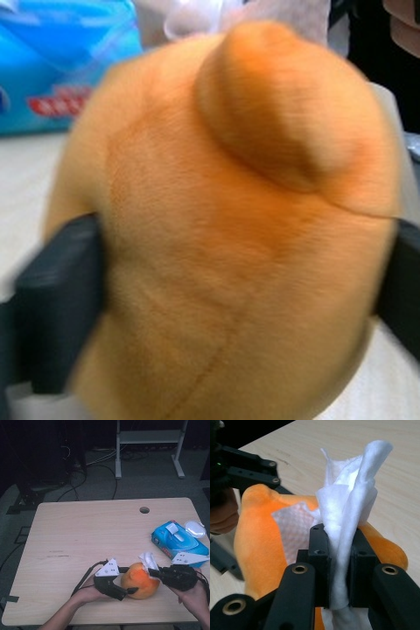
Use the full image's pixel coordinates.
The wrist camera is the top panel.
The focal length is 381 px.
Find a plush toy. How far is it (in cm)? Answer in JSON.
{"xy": [224, 254], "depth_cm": 7.4}
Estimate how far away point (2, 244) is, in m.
0.202
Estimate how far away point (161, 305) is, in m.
0.078
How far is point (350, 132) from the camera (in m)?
0.072
